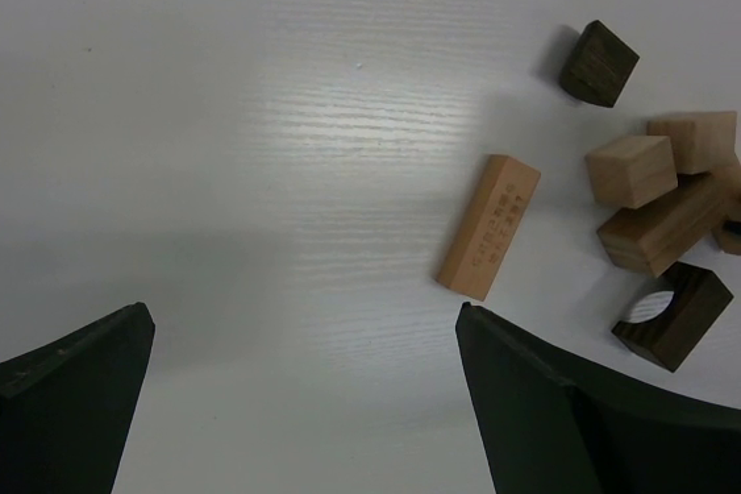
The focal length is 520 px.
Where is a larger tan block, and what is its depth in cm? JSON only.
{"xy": [702, 136], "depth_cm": 27.3}
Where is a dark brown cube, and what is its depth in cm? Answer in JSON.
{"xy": [599, 67], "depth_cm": 26.0}
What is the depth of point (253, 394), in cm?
26.6
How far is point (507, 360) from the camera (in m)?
0.111
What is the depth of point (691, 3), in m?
0.285
